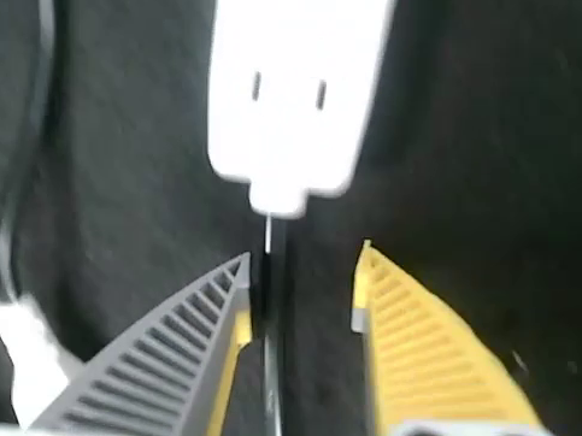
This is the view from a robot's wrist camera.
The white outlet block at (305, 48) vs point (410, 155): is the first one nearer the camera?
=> Yes.
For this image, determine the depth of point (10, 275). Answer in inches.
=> Roughly 4.8 in from the viewpoint.
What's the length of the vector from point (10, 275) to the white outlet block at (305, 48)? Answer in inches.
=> About 3.3 in apart.
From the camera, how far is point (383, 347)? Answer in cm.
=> About 9.2 cm from the camera.
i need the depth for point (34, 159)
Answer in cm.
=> The camera is 12.1 cm from point (34, 159).
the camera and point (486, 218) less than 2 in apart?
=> No.
